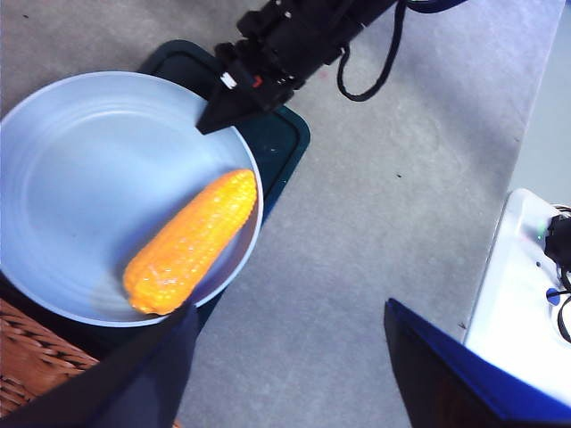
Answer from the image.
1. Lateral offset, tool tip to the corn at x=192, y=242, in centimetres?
7.5 cm left
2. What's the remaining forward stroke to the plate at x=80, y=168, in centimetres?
roughly 21.2 cm
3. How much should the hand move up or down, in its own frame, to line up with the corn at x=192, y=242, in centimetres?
5.3 cm down
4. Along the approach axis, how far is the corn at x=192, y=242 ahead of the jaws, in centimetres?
roughly 16.7 cm
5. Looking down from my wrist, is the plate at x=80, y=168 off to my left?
yes
